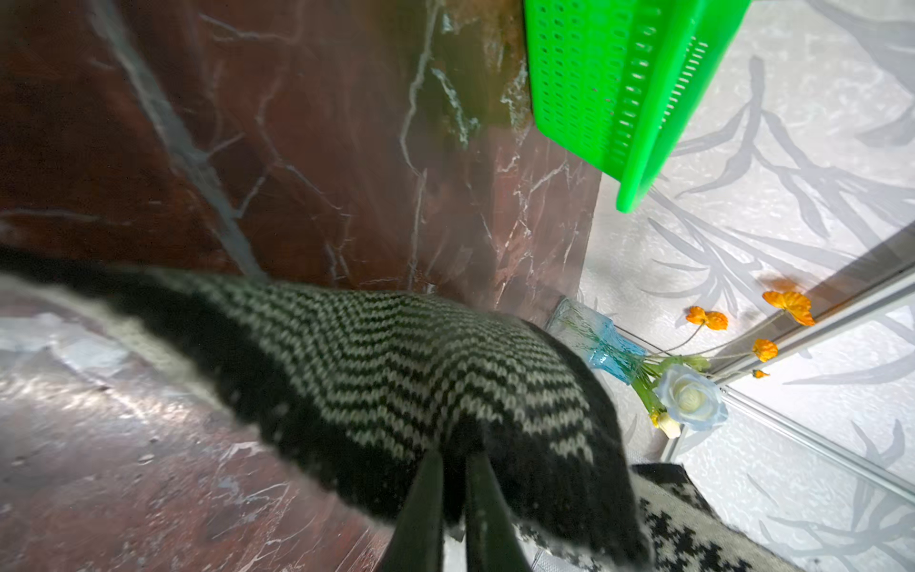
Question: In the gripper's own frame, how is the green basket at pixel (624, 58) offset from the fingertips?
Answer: 8.3 centimetres right; 11.0 centimetres up; 12.5 centimetres forward

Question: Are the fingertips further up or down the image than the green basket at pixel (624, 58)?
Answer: Down

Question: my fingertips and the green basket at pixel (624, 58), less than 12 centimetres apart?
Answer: No

